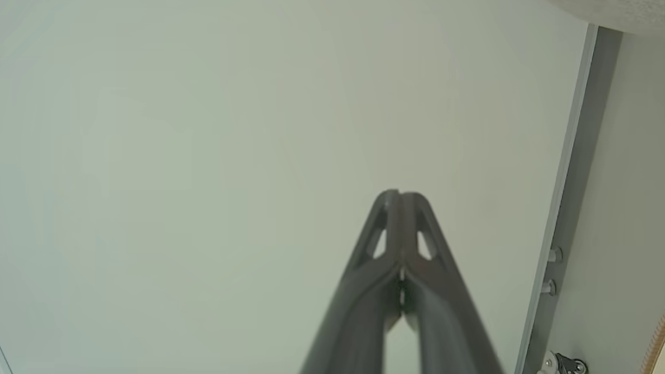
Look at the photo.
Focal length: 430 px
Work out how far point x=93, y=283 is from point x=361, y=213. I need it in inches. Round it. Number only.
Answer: 22
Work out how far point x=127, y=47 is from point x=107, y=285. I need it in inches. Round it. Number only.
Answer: 19
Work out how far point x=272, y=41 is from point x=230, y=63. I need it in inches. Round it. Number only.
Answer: 3
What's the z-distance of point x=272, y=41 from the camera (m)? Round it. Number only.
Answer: 0.70
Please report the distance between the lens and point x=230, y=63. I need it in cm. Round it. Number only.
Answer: 72
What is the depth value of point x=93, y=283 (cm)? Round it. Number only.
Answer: 90
